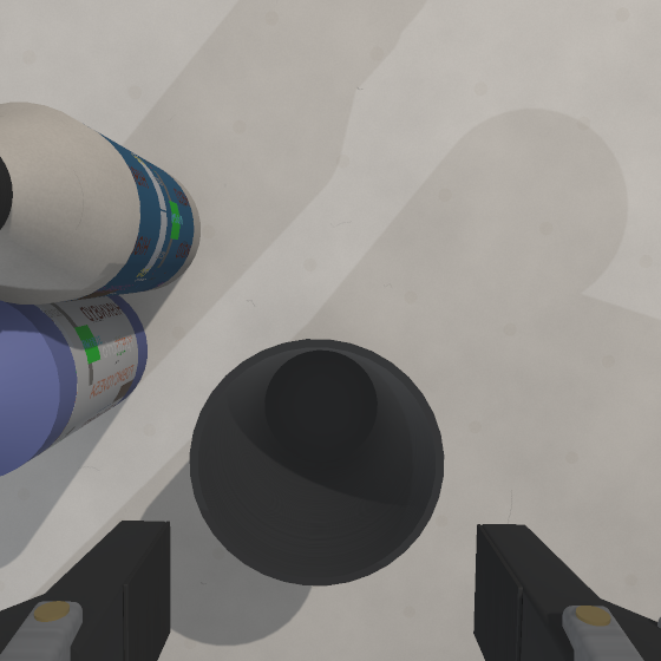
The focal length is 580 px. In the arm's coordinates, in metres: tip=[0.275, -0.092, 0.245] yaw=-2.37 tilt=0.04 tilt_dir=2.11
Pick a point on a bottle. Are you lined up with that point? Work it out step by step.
Bottle: at (63, 370)
Spot straight below the gripper: (327, 397)
Gap right in the image ~ -0.092 m
Gap up in the image ~ 0.028 m
Image right, in the arm's axes = (cos(yaw), sin(yaw)) = (cos(-2.37), sin(-2.37)) = (-0.717, -0.697)
Image up, in the arm's axes = (-sin(yaw), cos(yaw)) = (0.697, -0.717)
Move = gap right * image right + gap up * image up = -0.092 * (-0.717, -0.697) + 0.028 * (0.697, -0.717) = (0.085, 0.044) m
Goal = tip + move = (0.275, -0.092) + (0.085, 0.044) = (0.360, -0.048) m
Distance to move = sqrt(0.085**2 + 0.044**2) = 0.096 m
Lined up (within 0.02 m)? 0.096 >= 0.02, so no
